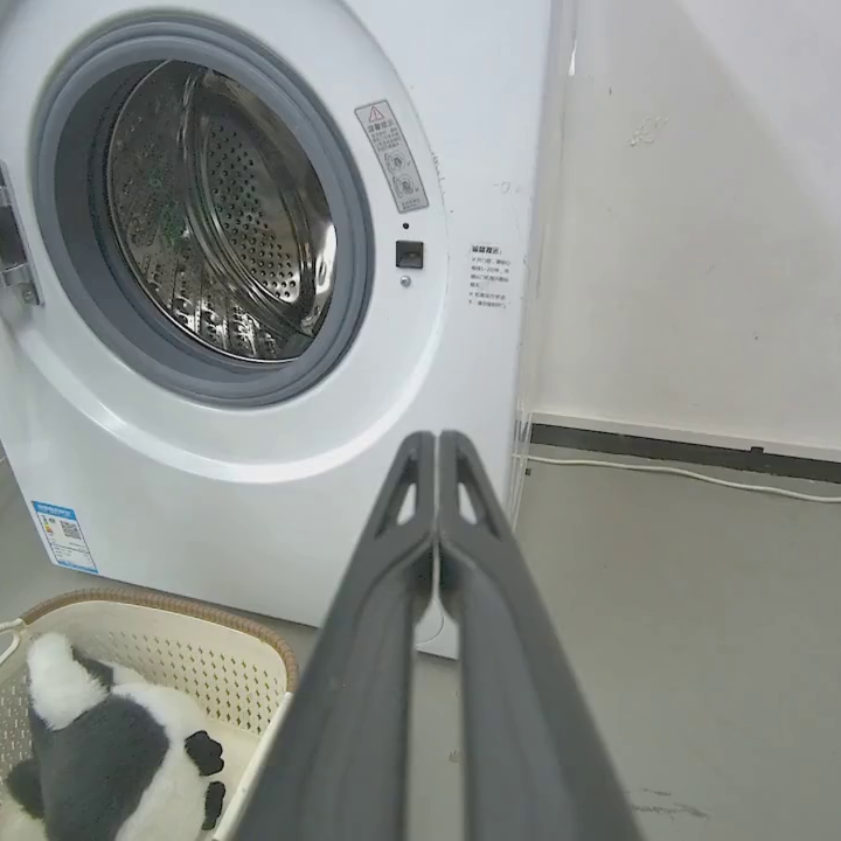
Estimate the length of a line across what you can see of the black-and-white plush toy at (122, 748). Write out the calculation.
Physical span ≈ 17.6 cm
Endpoints: (32, 733), (224, 767)
Span in the image = √((224 - 32)² + (767 - 733)²) = 195 px
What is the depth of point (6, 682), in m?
0.525
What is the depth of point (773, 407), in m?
0.967
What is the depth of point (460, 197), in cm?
41.0
